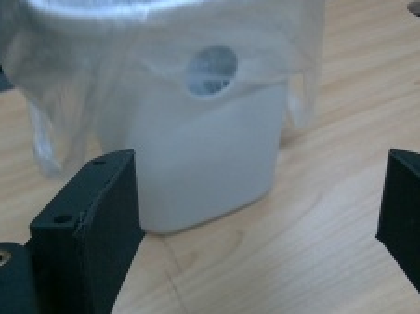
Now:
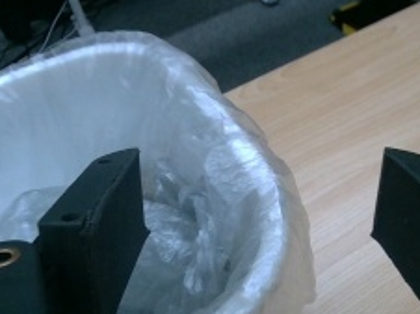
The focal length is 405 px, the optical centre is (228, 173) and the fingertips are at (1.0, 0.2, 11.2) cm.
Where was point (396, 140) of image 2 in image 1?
[380, 58]
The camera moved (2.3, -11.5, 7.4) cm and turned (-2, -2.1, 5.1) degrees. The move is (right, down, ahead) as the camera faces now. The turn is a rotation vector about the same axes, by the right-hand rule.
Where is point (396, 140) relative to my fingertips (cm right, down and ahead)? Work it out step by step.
In image 1: (380, 58)
Lens distortion: small
Corrected for the turn = (380, 58) rotated by (2, 2.1, -5.1) degrees = (387, 27)
Parallax in y = 27 − 140 = -113 px
Pixels from centre = 27 − 173 = -146 px
Depth = (focal length × move down − pixels from centre × move ahead) / parallax = (405 × (-11.5) − (-146) × 7.4) / (-113) = (-4657.5 − (-1080.4)) / (-113) = -3577.1 / (-113) = 31.7 cm
Right of the camera = (x − centre x) × depth / focal length = (396 − 228) × 31.7 / 405 = 13.1 cm
Down from the camera = (y − centre y) × depth / focal length = (140 − 173) × 31.7 / 405 = -2.6 cm
From the fingertips = (right, down, depth) − fingertips = (13.1, -2.6, 31.7) − (1.0, 0.2, 11.2) = (12.1, -2.8, 20.5) cm
Is that point where the fingertips would close? no
